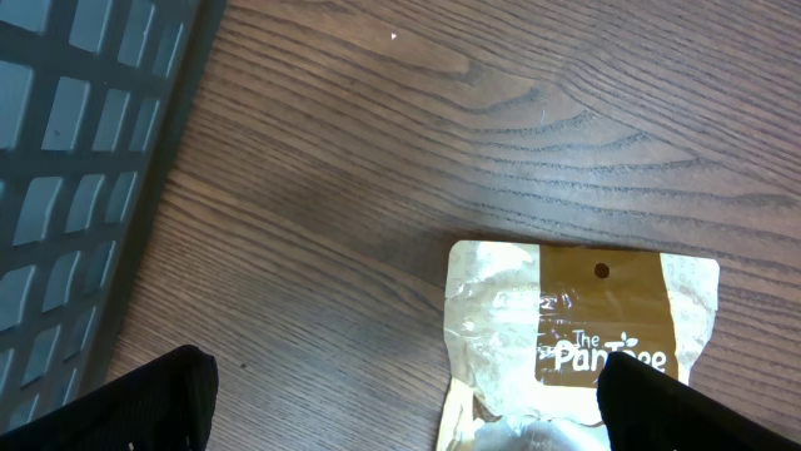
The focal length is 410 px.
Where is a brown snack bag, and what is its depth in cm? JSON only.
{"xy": [552, 306], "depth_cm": 18.8}
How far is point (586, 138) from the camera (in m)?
0.221
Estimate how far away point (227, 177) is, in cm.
24.0
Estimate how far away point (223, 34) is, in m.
0.231
